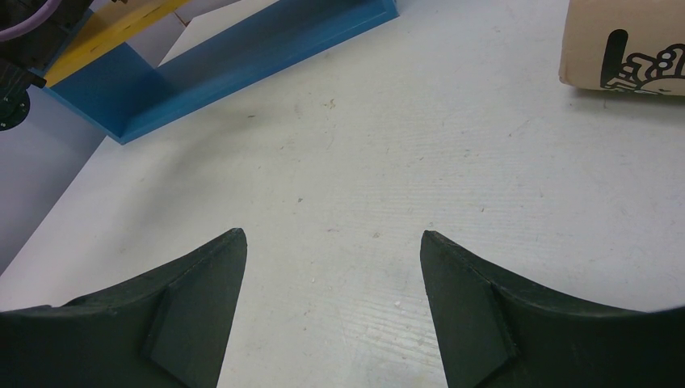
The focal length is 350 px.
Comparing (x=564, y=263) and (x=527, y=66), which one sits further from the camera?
(x=527, y=66)

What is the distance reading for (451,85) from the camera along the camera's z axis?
13.05 inches

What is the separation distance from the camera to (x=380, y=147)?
32.9 cm

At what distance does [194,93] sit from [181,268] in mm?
531

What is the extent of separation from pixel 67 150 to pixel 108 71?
0.589 ft

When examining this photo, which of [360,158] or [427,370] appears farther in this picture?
[360,158]

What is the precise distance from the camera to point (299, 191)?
0.347 metres

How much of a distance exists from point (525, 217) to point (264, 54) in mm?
435

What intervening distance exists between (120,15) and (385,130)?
0.434 meters

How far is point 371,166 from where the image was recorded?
12.66 inches

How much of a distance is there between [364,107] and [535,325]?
1.081 feet

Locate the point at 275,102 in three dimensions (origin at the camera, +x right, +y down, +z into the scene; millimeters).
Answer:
(-85, -119, 458)

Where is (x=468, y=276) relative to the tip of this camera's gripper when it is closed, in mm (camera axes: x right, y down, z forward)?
(38, 4, -53)

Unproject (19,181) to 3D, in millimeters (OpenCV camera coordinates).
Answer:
(-551, -21, 596)

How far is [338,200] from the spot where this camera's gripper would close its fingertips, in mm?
169

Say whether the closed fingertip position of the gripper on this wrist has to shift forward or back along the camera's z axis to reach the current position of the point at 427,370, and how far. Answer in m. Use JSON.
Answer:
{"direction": "forward", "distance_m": 0.062}

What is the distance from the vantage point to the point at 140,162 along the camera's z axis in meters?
0.543

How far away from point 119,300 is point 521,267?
218 millimetres

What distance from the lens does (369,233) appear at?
0.932ft

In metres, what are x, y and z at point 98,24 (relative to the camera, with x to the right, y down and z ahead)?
(-0.370, -0.259, 0.531)

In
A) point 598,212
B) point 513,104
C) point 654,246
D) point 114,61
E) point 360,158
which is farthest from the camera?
point 114,61

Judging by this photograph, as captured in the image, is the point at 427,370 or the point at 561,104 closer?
the point at 427,370

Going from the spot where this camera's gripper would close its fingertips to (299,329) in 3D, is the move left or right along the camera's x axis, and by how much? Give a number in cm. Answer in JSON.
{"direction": "left", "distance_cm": 2.8}

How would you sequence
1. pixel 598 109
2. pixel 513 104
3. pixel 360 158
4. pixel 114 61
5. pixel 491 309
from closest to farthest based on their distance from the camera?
1. pixel 491 309
2. pixel 598 109
3. pixel 513 104
4. pixel 360 158
5. pixel 114 61

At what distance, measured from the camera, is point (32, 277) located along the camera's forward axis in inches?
19.72

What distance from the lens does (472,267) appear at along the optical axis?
100 millimetres

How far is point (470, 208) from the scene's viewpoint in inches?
10.09
